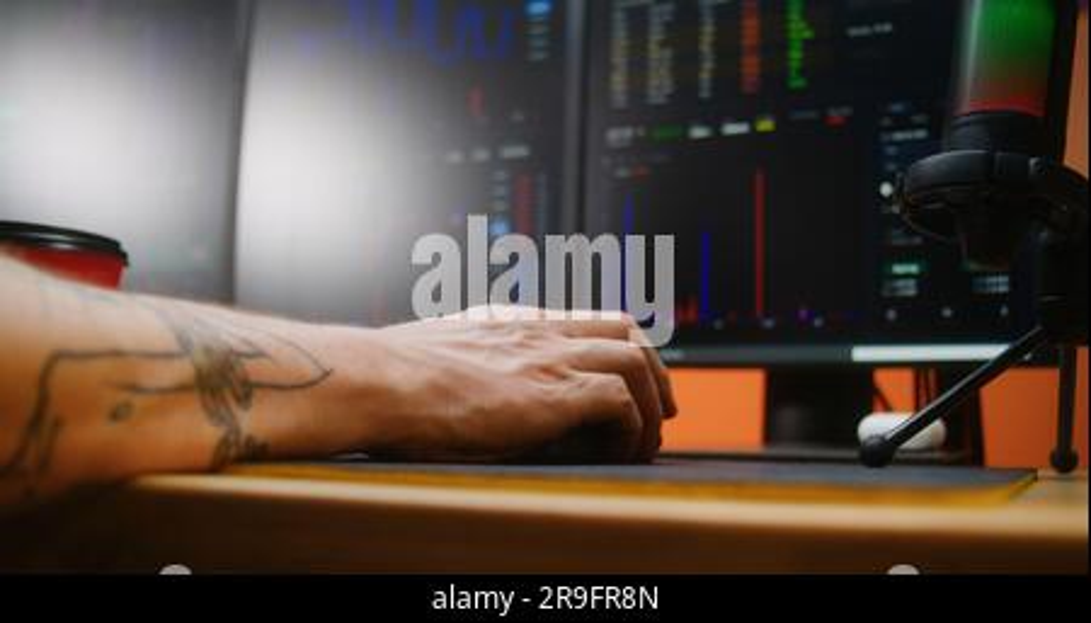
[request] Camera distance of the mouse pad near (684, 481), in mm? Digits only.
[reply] 921
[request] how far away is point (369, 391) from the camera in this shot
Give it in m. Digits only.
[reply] 1.133
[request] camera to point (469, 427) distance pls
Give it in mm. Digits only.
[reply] 1164
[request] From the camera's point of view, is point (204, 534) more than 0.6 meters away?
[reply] Yes
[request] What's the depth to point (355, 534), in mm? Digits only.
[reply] 898
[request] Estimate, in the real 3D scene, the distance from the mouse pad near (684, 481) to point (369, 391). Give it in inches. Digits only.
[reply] 11.3
